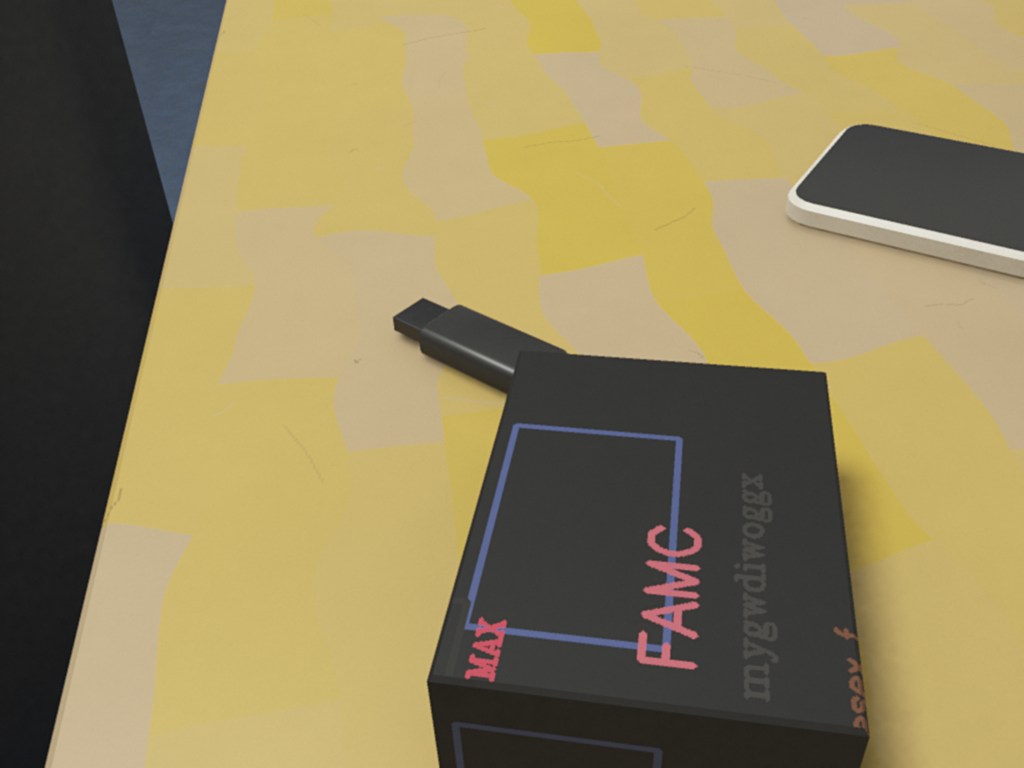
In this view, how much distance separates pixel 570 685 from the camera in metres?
0.15

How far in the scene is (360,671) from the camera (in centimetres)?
18.8

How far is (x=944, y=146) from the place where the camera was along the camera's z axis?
0.33m

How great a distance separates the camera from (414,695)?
18.3cm

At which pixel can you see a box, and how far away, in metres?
(654, 576), 0.166 metres

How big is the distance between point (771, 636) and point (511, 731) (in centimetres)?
4.3

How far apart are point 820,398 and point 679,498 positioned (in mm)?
42

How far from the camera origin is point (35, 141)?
2.519 feet

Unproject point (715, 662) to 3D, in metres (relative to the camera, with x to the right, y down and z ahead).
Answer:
(0.031, 0.042, 0.152)

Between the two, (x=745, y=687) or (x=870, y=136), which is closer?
(x=745, y=687)

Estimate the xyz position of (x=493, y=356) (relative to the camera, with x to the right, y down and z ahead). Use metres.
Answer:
(-0.005, -0.007, 0.249)

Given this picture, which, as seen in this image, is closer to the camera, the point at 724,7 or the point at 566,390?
the point at 566,390

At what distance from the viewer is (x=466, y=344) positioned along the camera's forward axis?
254 millimetres

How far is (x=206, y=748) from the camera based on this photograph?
17.6 centimetres

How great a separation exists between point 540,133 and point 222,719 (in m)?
0.25

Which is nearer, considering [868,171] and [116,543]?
[116,543]

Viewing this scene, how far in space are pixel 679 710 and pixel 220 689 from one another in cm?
8.7

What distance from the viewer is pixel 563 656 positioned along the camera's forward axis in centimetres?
15.4
